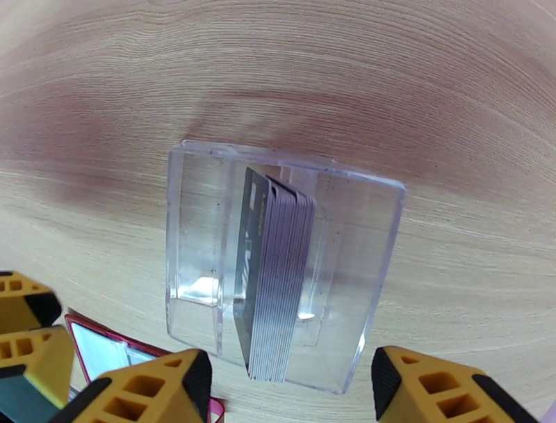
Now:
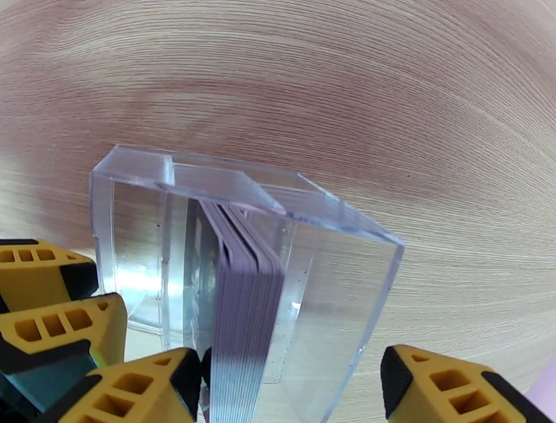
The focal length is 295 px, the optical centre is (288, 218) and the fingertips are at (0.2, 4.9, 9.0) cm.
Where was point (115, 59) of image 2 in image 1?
[195, 67]
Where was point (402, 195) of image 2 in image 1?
[432, 182]
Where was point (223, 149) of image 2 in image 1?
[288, 141]
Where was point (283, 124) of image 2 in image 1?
[335, 123]
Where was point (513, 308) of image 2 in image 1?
[540, 298]
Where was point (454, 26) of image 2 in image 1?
[466, 41]
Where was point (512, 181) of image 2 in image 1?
[528, 173]
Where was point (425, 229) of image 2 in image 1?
[453, 213]
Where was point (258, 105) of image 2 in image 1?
[315, 108]
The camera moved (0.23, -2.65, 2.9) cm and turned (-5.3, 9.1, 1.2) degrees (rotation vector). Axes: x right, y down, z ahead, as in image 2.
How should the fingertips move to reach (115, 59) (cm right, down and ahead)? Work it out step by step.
Same point in image 1: (195, 67)
Lens distortion: too large to triangulate
Depth by eye ≈ 10.5 cm
Right of the camera ≈ -8.4 cm
Down from the camera ≈ -7.7 cm
From the fingertips = (right, down, depth) - fingertips = (-8.4, -7.7, 10.5) - (0.2, 4.9, 9.0) = (-8.6, -12.6, 1.5) cm
If I closed now, would that point be between the fingertips? no
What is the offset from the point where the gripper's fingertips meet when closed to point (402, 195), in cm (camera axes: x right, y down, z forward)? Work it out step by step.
Same point in image 1: (432, 182)
Lens distortion: too large to triangulate
Depth by eye ≈ 13.7 cm
Right of the camera ≈ 5.6 cm
Down from the camera ≈ -1.1 cm
From the fingertips = (right, down, depth) - fingertips = (5.6, -1.1, 13.7) - (0.2, 4.9, 9.0) = (5.4, -6.0, 4.7) cm
If I closed now, would that point be between the fingertips? no
